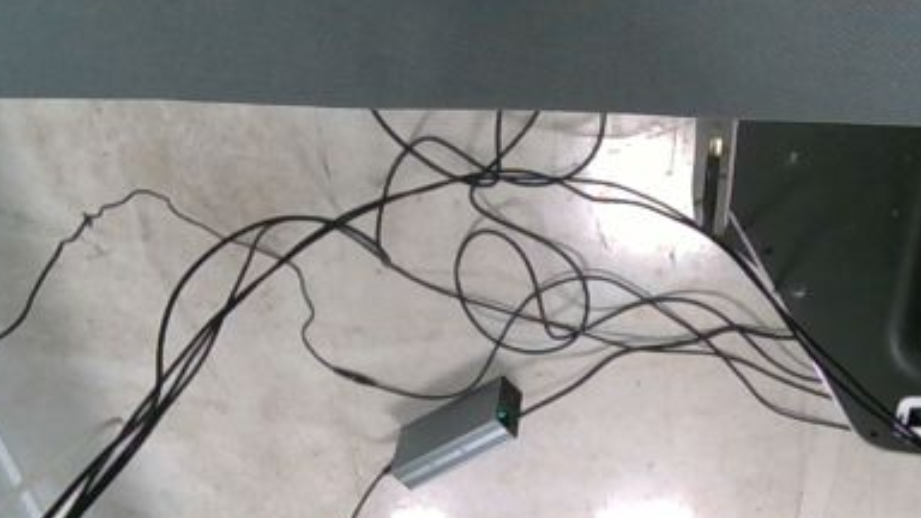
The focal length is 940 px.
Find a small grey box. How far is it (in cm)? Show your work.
Pixel: (454, 430)
Edges: (389, 466), (522, 398)
Size in the image = √((522 - 389)² + (466 - 398)²) = 149 px
Actual size ≈ 22.2 cm
Depth = focal length · actual size / size in the image = 940 · 22.2 / 149 = 140.1 cm
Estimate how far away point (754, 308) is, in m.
1.32
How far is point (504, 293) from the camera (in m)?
1.31
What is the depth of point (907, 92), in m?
0.20
